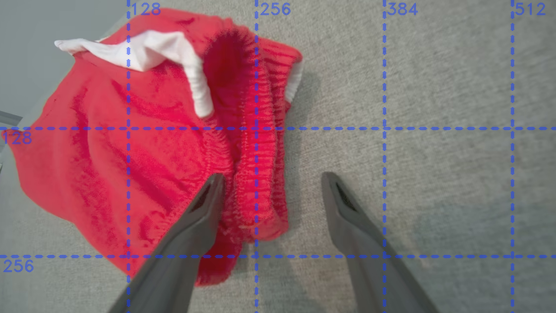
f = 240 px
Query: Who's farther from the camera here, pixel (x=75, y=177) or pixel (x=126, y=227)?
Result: Pixel (x=75, y=177)
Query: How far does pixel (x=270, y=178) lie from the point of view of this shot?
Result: 10.2 cm
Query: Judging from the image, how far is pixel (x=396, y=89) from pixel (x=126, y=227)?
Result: 14.8 cm
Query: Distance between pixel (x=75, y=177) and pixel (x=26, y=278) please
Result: 18.8 cm
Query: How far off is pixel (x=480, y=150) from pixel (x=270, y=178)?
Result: 7.5 cm
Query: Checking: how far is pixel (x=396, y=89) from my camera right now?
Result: 10.2 cm
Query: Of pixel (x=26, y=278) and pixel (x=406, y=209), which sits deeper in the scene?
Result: Pixel (x=26, y=278)
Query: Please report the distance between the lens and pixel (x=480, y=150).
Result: 8.6 cm
